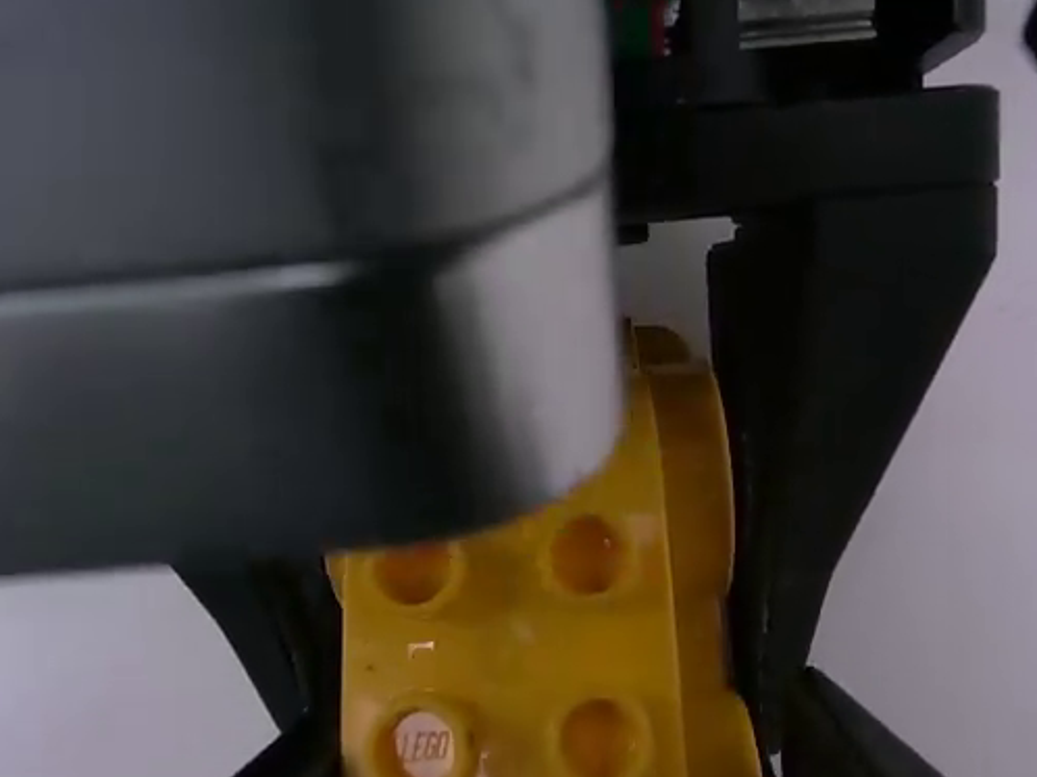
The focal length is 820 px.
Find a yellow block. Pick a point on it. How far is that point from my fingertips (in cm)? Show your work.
Where the fingertips would meet: pixel (589, 717), depth ≈ 9.5 cm
Yellow block: pixel (509, 638), depth ≈ 8.6 cm
Forward = object depth − fingertip depth = 8.6 − 9.5 = -0.9 cm
Right of the fingertips ≈ -0.9 cm
Down from the fingertips ≈ -1.2 cm
Total distance = √(forward² + right² + down²) = √((-0.9)² + (-0.9)² + (-1.2)²) = 1.7 cm
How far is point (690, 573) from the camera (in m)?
0.094
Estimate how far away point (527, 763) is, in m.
0.082
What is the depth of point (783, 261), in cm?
7.7
